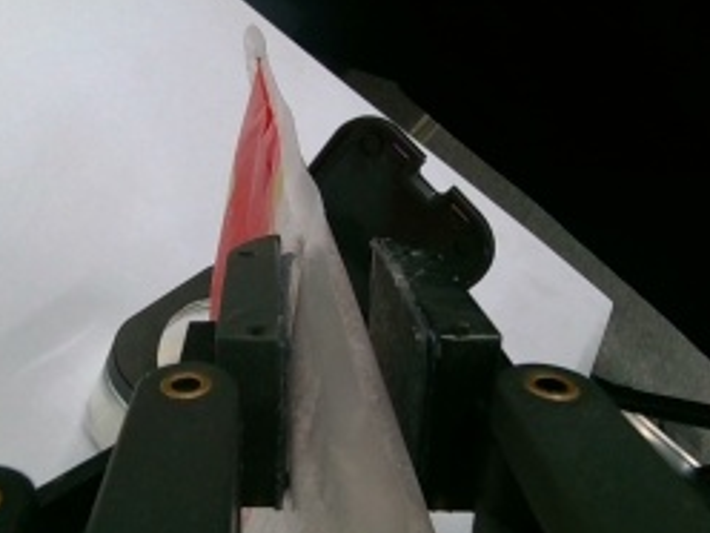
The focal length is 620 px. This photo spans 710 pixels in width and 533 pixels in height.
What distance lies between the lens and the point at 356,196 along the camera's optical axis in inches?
9.19

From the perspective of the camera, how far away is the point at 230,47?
44.3cm

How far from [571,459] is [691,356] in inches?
70.93

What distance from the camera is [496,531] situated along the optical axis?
3.05 inches

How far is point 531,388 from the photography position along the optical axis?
0.08m

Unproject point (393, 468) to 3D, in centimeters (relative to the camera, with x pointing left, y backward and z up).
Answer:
(-0.4, -7.4, -2.4)

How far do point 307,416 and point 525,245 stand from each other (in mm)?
420

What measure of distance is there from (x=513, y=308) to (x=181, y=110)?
259mm

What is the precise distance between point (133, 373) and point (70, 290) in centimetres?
11.1

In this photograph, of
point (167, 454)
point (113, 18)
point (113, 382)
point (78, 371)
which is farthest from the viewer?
point (113, 18)

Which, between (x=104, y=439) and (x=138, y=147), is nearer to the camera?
(x=104, y=439)

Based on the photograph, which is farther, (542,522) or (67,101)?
(67,101)

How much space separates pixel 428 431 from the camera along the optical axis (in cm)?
8.2

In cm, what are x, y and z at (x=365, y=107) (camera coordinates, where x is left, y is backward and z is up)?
(-0.6, -47.8, 12.0)

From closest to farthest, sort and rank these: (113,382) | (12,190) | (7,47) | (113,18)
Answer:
(113,382) → (12,190) → (7,47) → (113,18)

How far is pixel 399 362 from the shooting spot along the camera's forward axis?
9.2 centimetres

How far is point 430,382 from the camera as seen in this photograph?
81 mm

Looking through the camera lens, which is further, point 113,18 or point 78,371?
point 113,18

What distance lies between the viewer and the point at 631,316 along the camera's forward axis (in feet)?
5.38

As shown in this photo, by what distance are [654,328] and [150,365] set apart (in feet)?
5.44

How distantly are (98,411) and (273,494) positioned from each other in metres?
0.20

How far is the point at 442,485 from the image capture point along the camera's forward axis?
0.08 meters

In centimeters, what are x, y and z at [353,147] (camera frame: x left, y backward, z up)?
(0.1, -22.7, 4.3)
